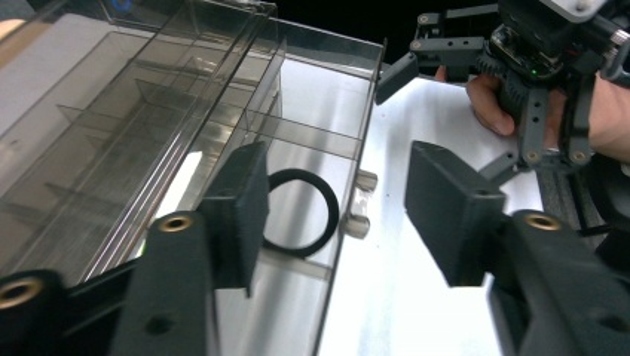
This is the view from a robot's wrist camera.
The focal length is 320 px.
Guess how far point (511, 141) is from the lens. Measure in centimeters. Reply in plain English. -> The distance from the camera to point (511, 141) is 29 centimeters.
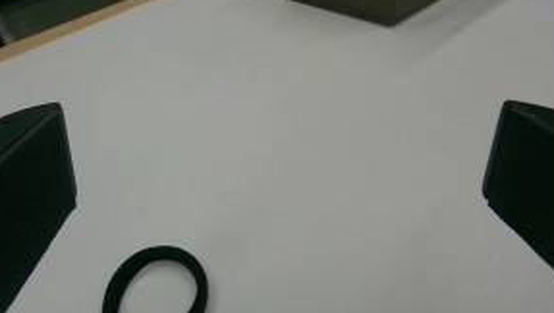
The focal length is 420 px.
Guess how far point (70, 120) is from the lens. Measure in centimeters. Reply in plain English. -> The distance from the camera to point (70, 120) is 30 centimeters.
